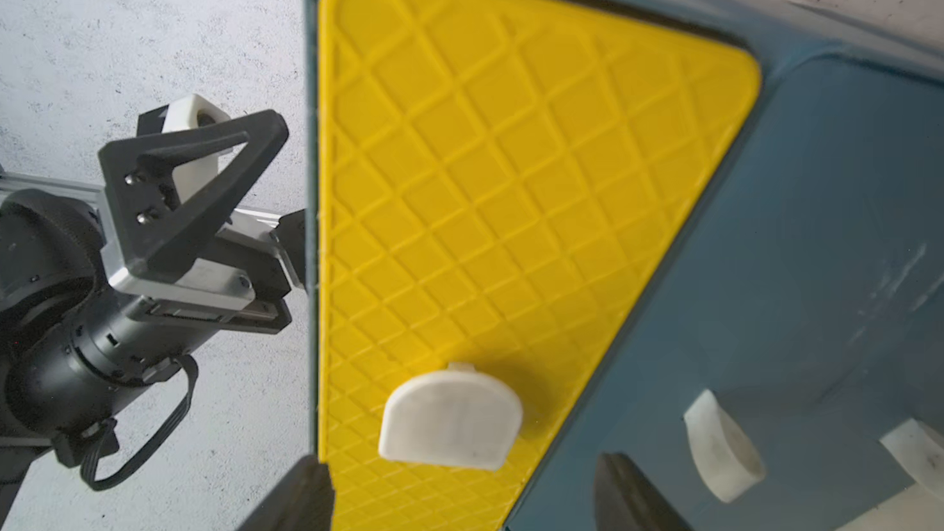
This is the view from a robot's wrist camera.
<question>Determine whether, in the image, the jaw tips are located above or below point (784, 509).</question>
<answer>The jaw tips appear above point (784, 509) in the image.</answer>
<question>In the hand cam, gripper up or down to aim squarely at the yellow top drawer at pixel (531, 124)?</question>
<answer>In the wrist camera image, pointing straight at the yellow top drawer at pixel (531, 124) requires the gripper to move up.</answer>
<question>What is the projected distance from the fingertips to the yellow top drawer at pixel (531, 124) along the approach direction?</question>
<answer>Ignoring sideways offset, the yellow top drawer at pixel (531, 124) is ahead of the fingertips along the tool axis by 0.009 m.</answer>
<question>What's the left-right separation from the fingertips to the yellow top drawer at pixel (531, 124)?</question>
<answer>I need to move sideways to line up with the yellow top drawer at pixel (531, 124), and the move is 0.006 m right.</answer>
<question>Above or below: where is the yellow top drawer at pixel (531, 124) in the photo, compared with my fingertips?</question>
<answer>The yellow top drawer at pixel (531, 124) appears above the fingertips in the photo.</answer>
